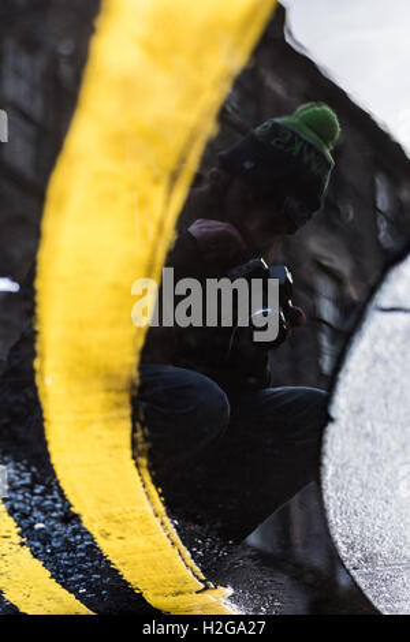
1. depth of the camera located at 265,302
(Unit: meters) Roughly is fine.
2.31 meters
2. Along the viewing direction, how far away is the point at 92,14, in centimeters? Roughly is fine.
221 centimeters
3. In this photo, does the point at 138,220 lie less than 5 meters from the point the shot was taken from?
yes
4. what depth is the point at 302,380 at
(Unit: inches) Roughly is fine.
93 inches
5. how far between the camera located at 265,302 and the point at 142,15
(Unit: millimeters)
645 millimeters
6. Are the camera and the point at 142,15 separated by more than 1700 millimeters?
yes
